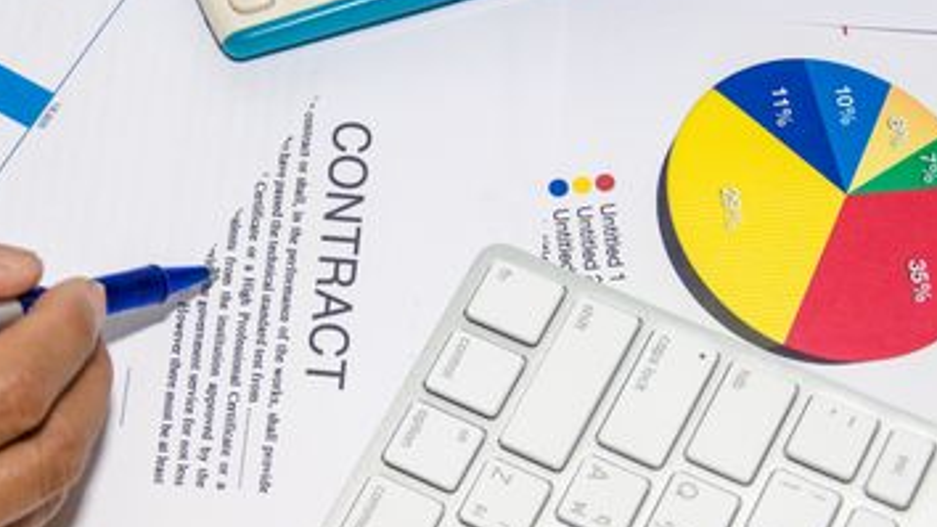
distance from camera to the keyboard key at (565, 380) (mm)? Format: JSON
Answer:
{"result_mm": 650}
